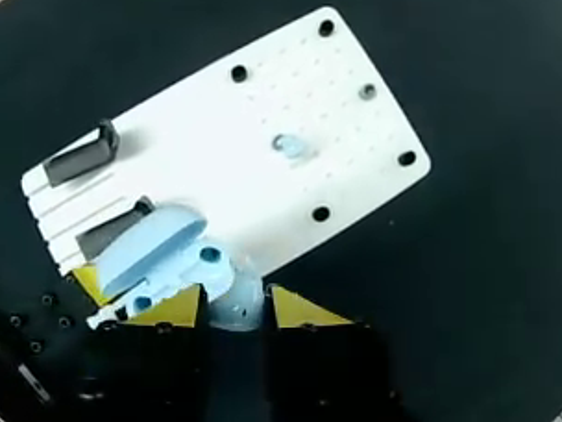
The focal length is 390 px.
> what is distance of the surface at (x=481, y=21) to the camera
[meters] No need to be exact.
0.31 meters
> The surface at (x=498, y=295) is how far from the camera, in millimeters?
316 millimeters
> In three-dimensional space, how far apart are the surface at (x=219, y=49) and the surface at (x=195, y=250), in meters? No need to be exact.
0.20 meters
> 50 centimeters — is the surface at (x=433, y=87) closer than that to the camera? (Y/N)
Y
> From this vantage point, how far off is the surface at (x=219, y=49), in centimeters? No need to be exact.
29 centimeters
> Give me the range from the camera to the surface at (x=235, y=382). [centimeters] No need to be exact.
30 centimeters
